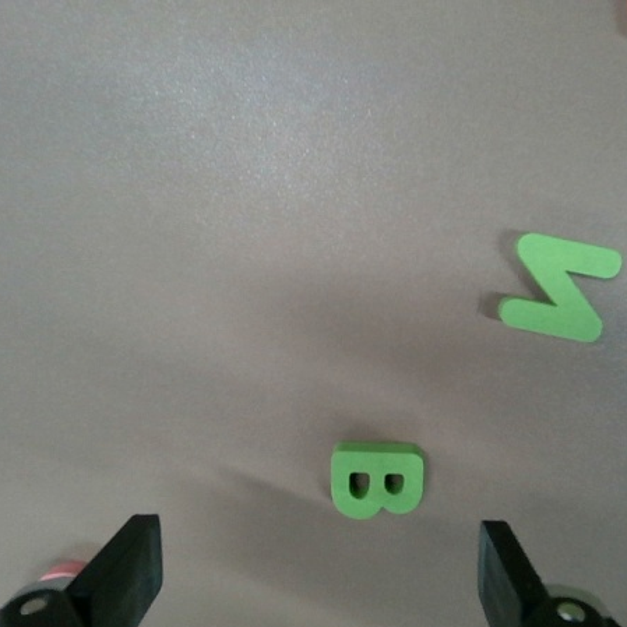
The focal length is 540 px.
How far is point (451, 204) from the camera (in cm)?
17.1
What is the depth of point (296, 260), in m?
0.178
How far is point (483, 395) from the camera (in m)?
0.182
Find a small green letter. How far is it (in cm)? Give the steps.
Location: (376, 475)
Edges: (331, 481), (423, 481)
Span in the image = 423 - 331 = 92 px
True span ~ 3.1 cm
Distance = focal length * true span / span in the image = 540 * 3.1 / 92 = 18.2 cm
